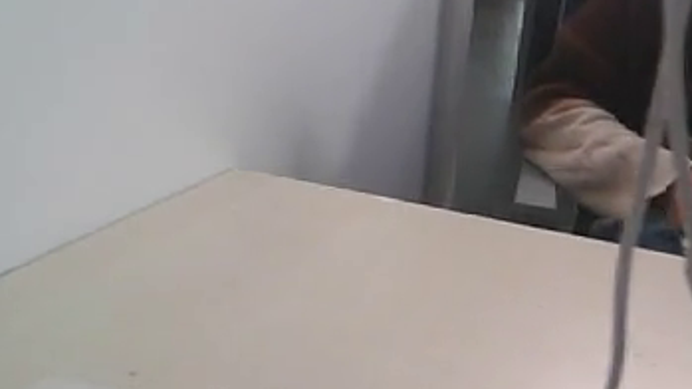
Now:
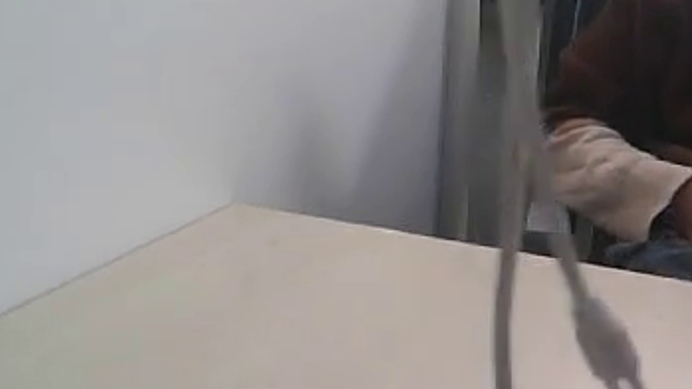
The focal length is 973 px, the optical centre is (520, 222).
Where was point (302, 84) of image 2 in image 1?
[303, 52]
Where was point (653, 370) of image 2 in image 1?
[645, 338]
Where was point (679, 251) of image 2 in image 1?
[666, 227]
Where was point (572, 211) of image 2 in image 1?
[561, 187]
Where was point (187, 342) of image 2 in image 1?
[200, 299]
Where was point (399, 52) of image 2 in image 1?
[396, 24]
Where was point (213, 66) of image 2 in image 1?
[220, 32]
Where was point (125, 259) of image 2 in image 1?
[134, 217]
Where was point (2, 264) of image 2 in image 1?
[20, 219]
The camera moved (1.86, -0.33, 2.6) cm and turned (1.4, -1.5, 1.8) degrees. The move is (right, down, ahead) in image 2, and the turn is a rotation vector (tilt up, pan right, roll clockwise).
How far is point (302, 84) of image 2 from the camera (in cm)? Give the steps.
Same point in image 1: (303, 52)
Lens distortion: small
Without the rotation = (303, 52) rotated by (-1.4, 1.5, -1.8) degrees = (326, 84)
Shift in x = 326 - 302 = 24 px
Pixels from centre = 326 - 520 = -194 px
Depth = (focal length * move right - pixels from centre * move ahead) / shift = (973 * 1.86 - (-194) * 2.6) / 24 = (1809.78 - (-504.4)) / 24 = 2314.18 / 24 = 96.4 cm
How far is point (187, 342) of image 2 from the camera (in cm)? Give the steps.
Same point in image 1: (200, 299)
Lens distortion: small
Without the rotation = (200, 299) rotated by (-1.4, 1.5, -1.8) degrees = (230, 332)
Shift in x = 230 - 187 = 43 px
Pixels from centre = 230 - 520 = -290 px
Depth = (focal length * move right - pixels from centre * move ahead) / shift = (973 * 1.86 - (-290) * 2.6) / 43 = (1809.78 - (-754)) / 43 = 2563.78 / 43 = 59.6 cm
